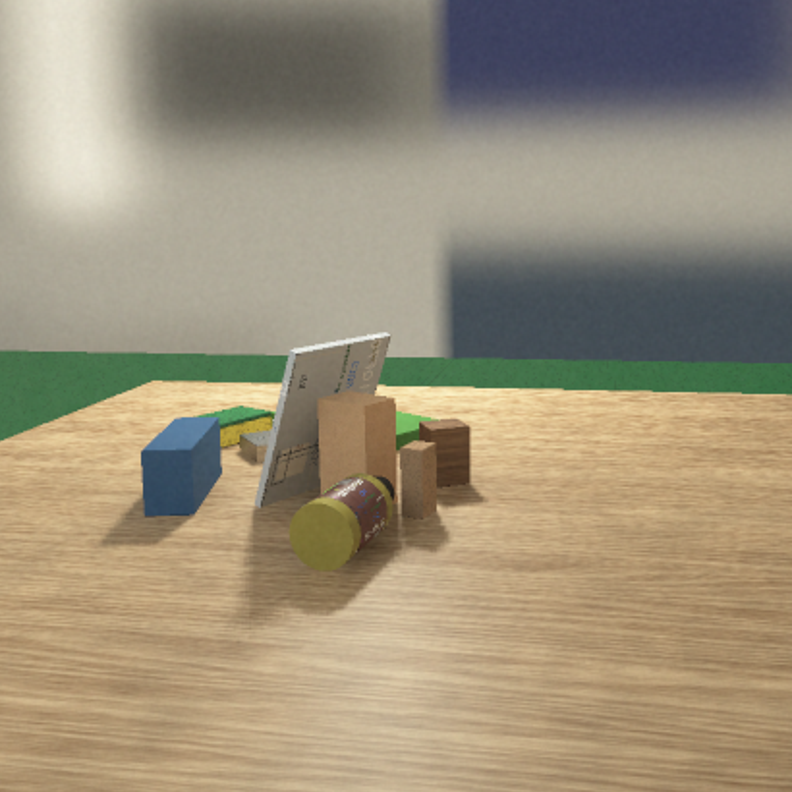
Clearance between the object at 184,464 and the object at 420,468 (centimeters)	19 cm
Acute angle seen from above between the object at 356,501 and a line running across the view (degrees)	69 degrees
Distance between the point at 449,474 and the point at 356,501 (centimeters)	21 cm
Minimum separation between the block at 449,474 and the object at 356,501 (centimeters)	10 cm
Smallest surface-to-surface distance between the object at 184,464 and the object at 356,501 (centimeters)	15 cm
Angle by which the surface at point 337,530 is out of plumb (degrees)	1 degree
